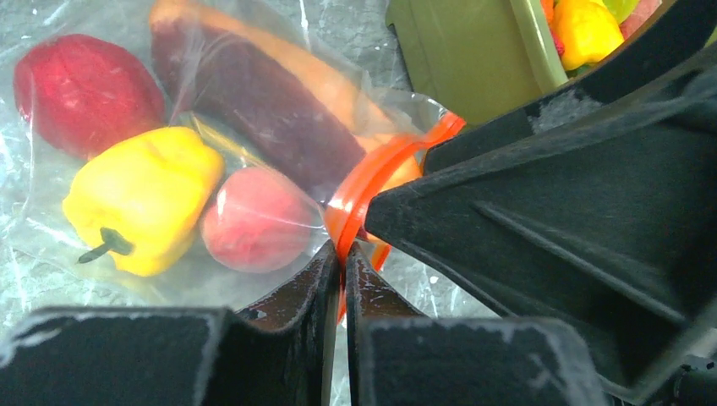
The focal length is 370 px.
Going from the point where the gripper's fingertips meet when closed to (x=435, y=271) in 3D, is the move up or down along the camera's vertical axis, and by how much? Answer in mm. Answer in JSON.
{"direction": "down", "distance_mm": 43}

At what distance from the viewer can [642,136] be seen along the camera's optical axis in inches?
2.94

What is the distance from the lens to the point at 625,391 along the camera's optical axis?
81mm

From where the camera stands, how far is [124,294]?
24.6cm

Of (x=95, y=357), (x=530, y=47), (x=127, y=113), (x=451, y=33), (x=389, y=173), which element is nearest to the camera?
(x=95, y=357)

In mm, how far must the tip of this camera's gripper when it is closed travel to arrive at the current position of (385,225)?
42

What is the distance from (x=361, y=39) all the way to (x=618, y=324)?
1.076 ft

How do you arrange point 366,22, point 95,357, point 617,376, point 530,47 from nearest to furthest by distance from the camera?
point 95,357 < point 617,376 < point 530,47 < point 366,22

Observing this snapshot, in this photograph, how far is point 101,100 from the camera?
210 millimetres

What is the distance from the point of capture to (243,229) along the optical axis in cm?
22.2

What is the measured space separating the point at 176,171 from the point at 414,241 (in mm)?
167

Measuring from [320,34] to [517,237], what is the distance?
0.993ft

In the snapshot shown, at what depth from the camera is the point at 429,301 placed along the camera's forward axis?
0.325 m

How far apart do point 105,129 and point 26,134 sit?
0.078 m

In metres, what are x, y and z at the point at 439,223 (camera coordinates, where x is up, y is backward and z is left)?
(-0.005, -0.103, -0.023)

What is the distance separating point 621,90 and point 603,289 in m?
0.079

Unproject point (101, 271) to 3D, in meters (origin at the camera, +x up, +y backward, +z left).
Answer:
(-0.045, -0.243, 0.173)

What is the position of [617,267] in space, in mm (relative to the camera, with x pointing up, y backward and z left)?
(-14, -82, -59)

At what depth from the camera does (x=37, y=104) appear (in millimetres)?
203

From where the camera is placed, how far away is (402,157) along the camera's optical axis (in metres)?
0.136

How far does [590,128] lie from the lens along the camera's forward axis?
7.5 cm

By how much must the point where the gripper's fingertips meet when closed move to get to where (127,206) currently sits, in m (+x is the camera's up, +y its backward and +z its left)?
(0.017, -0.049, 0.120)

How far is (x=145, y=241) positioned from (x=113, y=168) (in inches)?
1.71

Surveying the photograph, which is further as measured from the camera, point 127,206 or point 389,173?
point 127,206

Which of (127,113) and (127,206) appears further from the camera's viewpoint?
(127,113)

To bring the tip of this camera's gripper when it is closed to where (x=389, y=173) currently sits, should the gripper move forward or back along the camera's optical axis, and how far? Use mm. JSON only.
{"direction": "back", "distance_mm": 20}

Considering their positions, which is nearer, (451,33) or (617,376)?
(617,376)
